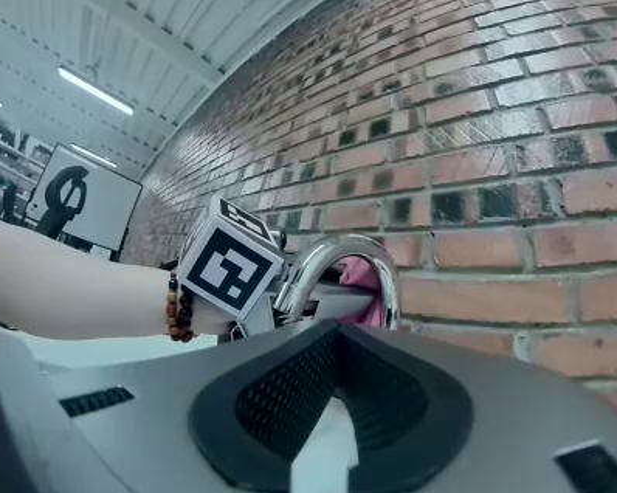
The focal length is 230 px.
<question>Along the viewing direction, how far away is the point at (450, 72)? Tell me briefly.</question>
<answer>The point at (450, 72) is at a depth of 31 cm.</answer>
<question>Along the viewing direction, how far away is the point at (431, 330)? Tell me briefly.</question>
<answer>The point at (431, 330) is at a depth of 27 cm.</answer>
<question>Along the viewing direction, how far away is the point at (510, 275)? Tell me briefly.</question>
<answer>The point at (510, 275) is at a depth of 22 cm.</answer>
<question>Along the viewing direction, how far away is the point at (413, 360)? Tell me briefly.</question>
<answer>The point at (413, 360) is at a depth of 7 cm.</answer>
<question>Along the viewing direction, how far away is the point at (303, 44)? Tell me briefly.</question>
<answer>The point at (303, 44) is at a depth of 80 cm.</answer>
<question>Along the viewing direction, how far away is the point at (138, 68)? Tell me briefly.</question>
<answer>The point at (138, 68) is at a depth of 202 cm.</answer>
